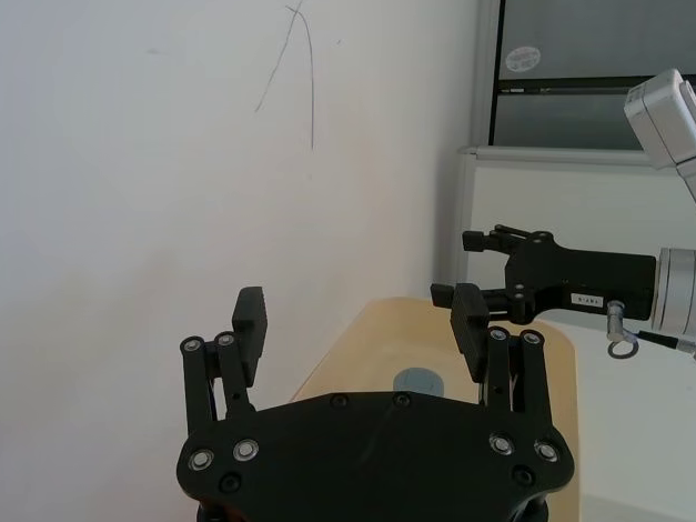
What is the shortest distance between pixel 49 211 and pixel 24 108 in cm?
4.7

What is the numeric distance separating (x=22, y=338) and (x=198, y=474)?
0.17 meters

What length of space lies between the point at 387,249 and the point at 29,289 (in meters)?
0.45

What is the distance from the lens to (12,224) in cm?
19.7

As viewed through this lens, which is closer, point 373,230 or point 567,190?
point 373,230

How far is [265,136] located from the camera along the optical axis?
0.34 meters

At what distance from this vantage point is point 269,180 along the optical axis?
0.35 meters

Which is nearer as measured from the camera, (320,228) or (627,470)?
(320,228)

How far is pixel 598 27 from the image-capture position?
78.4 centimetres

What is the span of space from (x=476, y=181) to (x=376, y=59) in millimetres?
323

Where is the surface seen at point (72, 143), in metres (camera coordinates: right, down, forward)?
(-0.135, -0.057, 0.212)

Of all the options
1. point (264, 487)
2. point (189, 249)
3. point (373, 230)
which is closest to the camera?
point (264, 487)

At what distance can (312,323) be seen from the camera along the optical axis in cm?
45.7

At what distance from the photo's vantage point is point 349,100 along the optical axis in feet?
1.46

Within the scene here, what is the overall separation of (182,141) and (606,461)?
0.72 m

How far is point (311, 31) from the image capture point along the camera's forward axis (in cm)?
36.6

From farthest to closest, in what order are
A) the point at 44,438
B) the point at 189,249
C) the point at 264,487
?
1. the point at 189,249
2. the point at 44,438
3. the point at 264,487

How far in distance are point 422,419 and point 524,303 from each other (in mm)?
216

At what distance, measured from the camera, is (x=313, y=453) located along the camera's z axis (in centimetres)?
11.2

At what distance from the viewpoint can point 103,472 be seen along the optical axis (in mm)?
265

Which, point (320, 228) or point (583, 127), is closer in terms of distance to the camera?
point (320, 228)

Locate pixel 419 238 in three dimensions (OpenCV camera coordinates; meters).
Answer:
(0.118, -0.038, 0.728)

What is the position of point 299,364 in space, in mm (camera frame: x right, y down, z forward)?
(-49, 105, 444)
